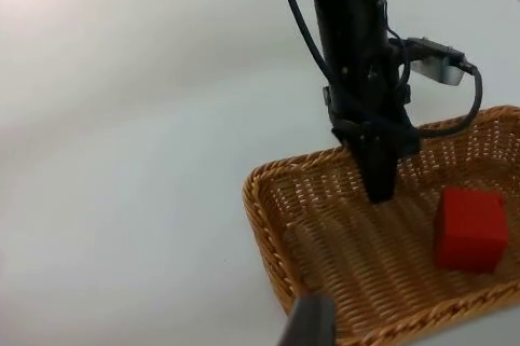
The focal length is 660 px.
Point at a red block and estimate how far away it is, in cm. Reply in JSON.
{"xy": [470, 236], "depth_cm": 54.0}
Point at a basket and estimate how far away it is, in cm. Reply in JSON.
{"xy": [341, 247], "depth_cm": 58.9}
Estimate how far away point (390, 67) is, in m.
0.54
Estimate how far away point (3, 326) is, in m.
0.53
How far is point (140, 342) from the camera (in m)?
0.53
